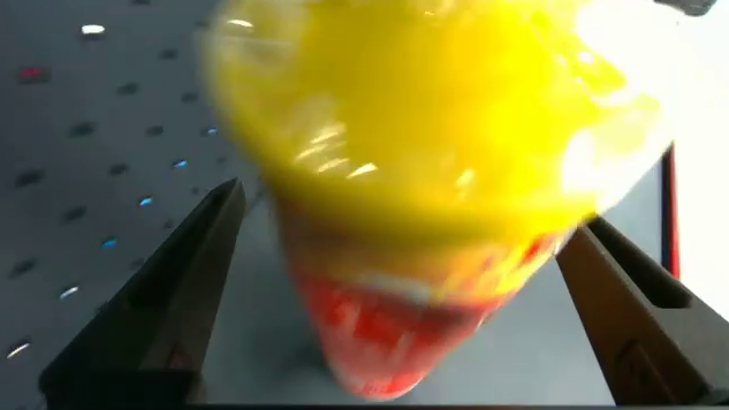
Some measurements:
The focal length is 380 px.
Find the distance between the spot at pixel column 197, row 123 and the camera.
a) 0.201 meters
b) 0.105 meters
a) 0.201 meters
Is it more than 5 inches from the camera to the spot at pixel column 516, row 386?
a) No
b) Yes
b) Yes
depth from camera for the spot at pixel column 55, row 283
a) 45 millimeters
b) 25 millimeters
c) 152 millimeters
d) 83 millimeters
c) 152 millimeters
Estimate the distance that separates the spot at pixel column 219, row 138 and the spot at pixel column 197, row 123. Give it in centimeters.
2.0 centimeters
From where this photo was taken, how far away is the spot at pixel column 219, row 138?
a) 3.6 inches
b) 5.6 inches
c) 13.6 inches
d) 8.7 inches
d) 8.7 inches
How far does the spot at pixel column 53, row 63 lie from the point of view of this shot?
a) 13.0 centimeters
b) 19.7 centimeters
a) 13.0 centimeters
